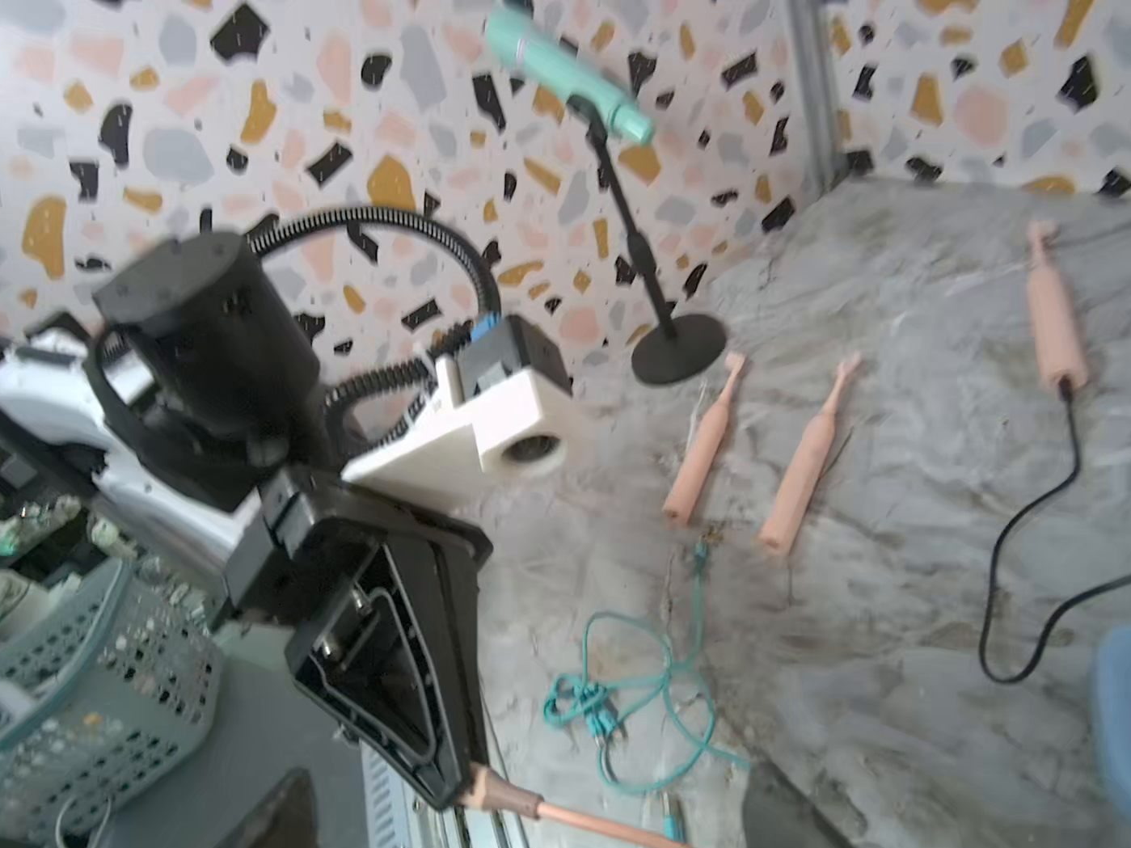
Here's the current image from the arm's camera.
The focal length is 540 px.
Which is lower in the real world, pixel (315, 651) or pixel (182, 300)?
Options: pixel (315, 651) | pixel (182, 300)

pixel (315, 651)

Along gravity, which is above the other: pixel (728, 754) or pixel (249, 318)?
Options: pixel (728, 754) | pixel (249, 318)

pixel (249, 318)

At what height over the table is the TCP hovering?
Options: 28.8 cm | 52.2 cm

28.8 cm

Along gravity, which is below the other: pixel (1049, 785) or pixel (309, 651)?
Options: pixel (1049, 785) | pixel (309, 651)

pixel (1049, 785)

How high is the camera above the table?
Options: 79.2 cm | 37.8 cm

37.8 cm

